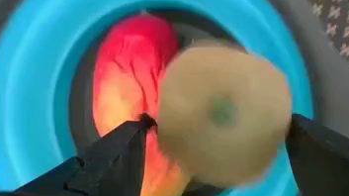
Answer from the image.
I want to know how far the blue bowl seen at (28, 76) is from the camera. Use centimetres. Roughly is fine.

20 cm

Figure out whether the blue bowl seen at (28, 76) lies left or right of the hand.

Left

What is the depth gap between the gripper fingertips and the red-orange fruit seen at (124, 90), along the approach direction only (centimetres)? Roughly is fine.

7 cm

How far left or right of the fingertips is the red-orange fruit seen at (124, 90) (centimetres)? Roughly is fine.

Left: 4 cm

